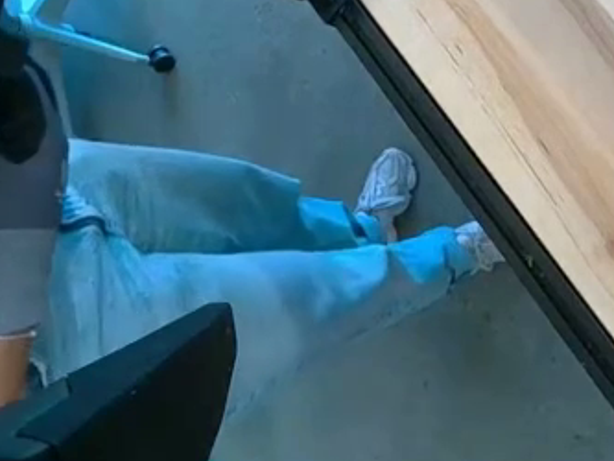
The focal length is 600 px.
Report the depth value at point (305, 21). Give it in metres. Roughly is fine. The depth is 1.42 metres.
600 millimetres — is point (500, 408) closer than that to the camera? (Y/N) N
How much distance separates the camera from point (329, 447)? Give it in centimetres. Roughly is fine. Somewhere near 146 centimetres.
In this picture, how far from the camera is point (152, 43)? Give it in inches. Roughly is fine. Roughly 69 inches from the viewpoint.
